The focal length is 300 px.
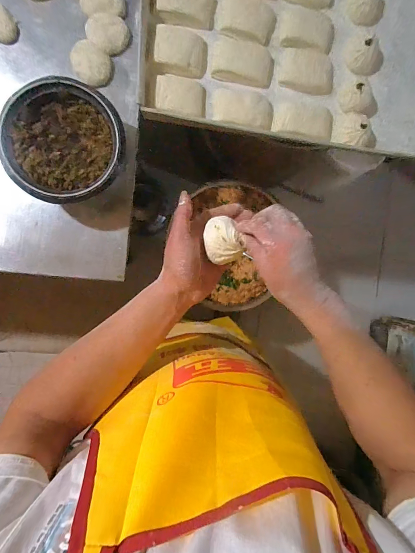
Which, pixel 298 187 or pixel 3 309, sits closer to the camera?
pixel 3 309

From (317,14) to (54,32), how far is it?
0.489 metres

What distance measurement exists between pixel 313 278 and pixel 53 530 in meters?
0.313

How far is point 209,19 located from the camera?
54.1 centimetres

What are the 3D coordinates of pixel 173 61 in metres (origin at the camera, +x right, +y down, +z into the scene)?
(-0.060, -0.378, 0.519)

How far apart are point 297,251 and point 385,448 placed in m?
0.246

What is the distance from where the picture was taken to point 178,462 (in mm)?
247

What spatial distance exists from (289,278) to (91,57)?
538mm

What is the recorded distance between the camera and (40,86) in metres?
0.466

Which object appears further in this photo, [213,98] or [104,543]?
[213,98]

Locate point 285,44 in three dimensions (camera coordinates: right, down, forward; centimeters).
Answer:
(14.6, -43.5, 55.3)

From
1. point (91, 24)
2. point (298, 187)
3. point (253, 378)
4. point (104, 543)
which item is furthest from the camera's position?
point (298, 187)

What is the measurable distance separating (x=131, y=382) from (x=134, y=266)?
253 mm

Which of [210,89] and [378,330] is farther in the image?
[378,330]

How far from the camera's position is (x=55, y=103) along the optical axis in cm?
48.0

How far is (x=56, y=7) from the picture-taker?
1.775ft

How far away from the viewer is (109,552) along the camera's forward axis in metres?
0.182

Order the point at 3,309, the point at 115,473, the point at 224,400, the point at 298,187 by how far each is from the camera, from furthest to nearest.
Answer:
the point at 298,187 → the point at 3,309 → the point at 224,400 → the point at 115,473

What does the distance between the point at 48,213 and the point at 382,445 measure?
626mm

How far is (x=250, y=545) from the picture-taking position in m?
0.188

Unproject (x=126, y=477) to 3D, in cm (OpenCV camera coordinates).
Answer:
(-6.4, 15.9, 23.3)

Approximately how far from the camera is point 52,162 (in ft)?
1.603

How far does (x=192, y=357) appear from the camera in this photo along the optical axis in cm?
41.3
